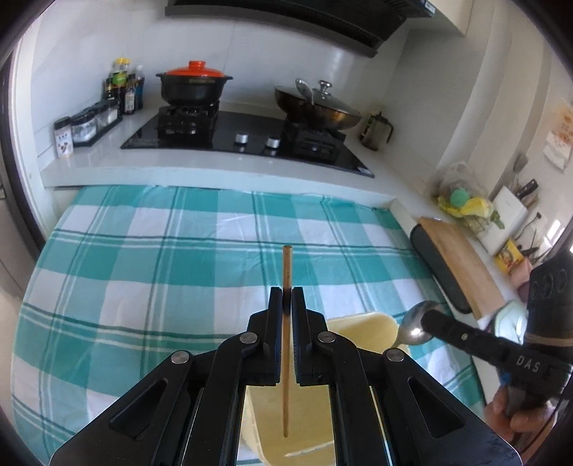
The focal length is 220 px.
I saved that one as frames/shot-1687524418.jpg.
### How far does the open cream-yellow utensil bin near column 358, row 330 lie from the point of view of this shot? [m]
0.197 m

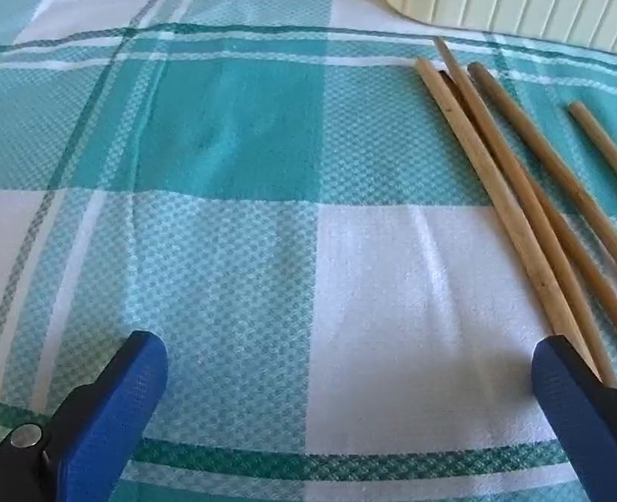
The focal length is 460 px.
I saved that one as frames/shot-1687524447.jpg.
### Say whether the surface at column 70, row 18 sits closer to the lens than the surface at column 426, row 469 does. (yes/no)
No

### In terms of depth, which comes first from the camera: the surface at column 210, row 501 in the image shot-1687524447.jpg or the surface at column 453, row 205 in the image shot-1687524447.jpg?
The surface at column 210, row 501 in the image shot-1687524447.jpg

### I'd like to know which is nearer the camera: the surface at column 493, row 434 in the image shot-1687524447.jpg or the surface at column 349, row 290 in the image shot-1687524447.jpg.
The surface at column 493, row 434 in the image shot-1687524447.jpg

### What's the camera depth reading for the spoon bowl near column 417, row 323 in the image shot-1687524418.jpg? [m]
0.142 m

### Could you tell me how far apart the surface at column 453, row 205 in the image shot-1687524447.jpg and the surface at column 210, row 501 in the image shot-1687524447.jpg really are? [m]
0.112 m

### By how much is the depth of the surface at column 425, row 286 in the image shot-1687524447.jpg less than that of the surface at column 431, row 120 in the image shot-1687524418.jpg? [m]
0.515 m

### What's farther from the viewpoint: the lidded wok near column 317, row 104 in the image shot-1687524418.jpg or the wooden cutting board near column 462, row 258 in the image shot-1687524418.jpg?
The lidded wok

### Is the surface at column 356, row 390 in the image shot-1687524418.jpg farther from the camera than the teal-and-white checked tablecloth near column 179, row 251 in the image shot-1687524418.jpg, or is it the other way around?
The teal-and-white checked tablecloth near column 179, row 251 in the image shot-1687524418.jpg

